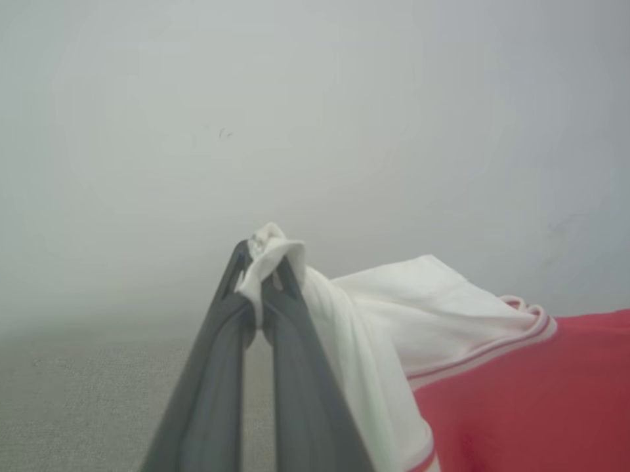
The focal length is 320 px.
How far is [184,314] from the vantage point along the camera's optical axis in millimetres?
585

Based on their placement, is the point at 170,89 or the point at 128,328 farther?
the point at 128,328

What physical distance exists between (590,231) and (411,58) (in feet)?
1.856

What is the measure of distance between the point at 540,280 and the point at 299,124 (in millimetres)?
646

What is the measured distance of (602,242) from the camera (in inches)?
30.00

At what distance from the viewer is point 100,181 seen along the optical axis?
1.462ft

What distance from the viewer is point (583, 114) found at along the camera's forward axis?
1.989ft

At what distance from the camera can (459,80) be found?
0.520m

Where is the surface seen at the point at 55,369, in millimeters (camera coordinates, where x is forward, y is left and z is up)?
(337, 300, -157)

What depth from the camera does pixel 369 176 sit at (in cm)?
54.9

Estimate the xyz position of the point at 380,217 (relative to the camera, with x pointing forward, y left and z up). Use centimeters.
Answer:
(59.1, -11.3, 3.4)

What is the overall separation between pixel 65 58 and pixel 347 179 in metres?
0.437

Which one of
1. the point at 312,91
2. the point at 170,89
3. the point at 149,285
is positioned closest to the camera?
the point at 170,89

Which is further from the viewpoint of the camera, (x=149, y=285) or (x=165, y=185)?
(x=149, y=285)

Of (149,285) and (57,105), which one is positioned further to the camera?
(149,285)

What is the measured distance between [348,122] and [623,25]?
50.4 centimetres

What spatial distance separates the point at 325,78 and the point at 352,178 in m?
0.161

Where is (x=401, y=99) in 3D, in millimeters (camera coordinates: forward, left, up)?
(507, -131, 210)

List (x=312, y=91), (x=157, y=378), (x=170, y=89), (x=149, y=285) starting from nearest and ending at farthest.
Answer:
(x=157, y=378), (x=170, y=89), (x=312, y=91), (x=149, y=285)

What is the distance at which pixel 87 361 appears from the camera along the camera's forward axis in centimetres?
35.8

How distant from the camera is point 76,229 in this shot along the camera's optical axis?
18.41 inches

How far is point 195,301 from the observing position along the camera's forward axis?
578 millimetres

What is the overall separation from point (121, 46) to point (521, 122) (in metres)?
0.636
